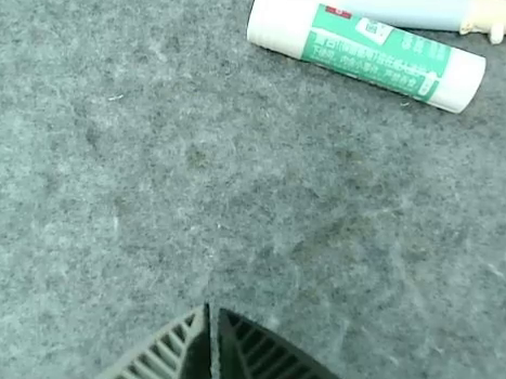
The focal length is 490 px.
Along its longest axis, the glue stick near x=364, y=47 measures 3.2 in.
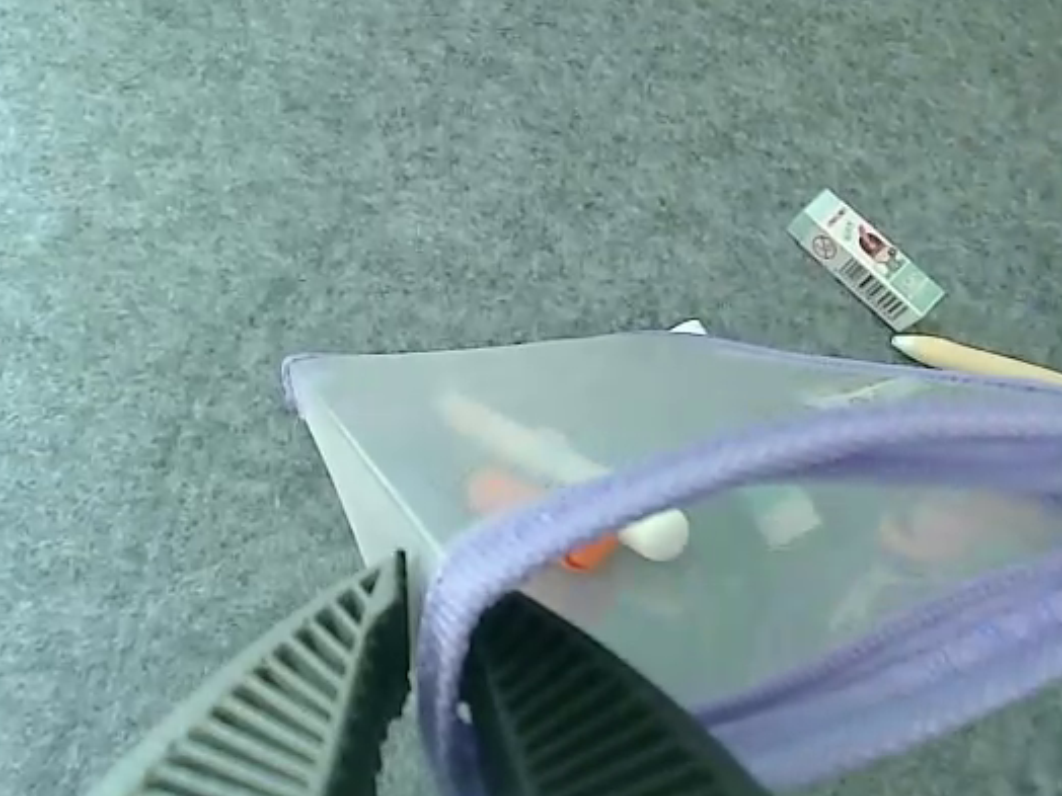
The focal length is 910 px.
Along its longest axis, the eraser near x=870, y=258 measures 2.4 in.
